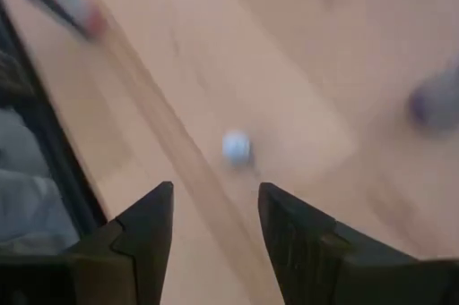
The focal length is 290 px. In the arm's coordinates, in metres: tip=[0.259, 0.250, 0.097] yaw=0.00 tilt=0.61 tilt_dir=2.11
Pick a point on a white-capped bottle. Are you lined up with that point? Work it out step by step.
White-capped bottle: pixel (238, 148)
Where the gripper would land if lowered vertically: (258, 188)
Error right in the image ≈ -0.009 m
Error up in the image ≈ 0.027 m
Image right, in the arm's axes = (cos(yaw), sin(yaw)) = (cos(0.00), sin(0.00)) = (1.000, 0.000)
Image up, in the arm's axes = (-sin(yaw), cos(yaw)) = (0.000, 1.000)
Move = error right × image right + error up × image up = -0.009 × (1.000, 0.000) + 0.027 × (0.000, 1.000) = (-0.009, 0.027) m
Target = tip + move = (0.259, 0.250) + (-0.009, 0.027) = (0.250, 0.277) m
Length of the move = √((-0.009)² + 0.027²) = 0.028 m
Lined up (within 0.02 m)? 0.028 ≥ 0.02, so no
